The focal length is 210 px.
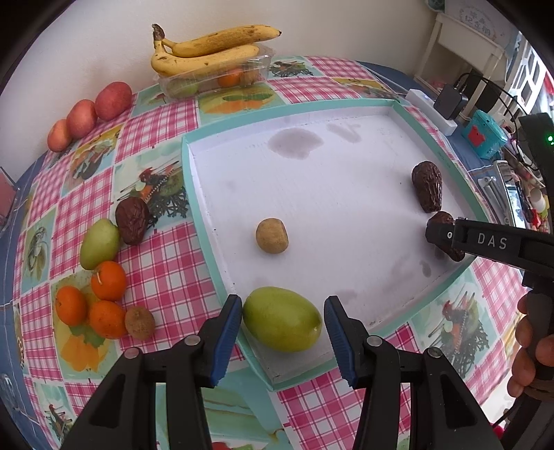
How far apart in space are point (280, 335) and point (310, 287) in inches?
2.39

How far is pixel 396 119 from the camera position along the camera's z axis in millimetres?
239

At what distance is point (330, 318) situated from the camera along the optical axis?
0.10 m

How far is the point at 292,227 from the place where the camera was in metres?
0.17

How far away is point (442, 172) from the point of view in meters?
0.21

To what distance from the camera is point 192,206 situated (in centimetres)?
14.7

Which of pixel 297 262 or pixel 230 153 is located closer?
pixel 297 262

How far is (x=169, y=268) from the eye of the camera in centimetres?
16.0

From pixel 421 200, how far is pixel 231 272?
0.660 feet

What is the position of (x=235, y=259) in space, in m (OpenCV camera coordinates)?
(-0.035, 0.012, 0.163)

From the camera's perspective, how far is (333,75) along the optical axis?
1.018 feet

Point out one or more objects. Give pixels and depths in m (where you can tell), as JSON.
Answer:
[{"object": "green fruit", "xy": [283, 318], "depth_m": 0.104}, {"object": "small round tan fruit", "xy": [272, 235], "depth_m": 0.148}, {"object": "checked tablecloth", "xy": [166, 249], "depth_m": 0.166}, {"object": "shallow white tray", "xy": [346, 115], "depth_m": 0.231}, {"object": "small brown round fruit", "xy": [140, 322], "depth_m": 0.123}, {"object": "clear plastic container", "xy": [215, 81]}]

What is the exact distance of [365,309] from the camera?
0.503 ft

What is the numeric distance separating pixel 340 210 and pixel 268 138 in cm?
11.2

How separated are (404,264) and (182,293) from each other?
0.630 feet

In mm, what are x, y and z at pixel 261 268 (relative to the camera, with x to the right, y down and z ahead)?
(-15, 19, 161)

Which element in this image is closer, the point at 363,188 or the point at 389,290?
the point at 389,290

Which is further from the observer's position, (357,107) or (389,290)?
(357,107)
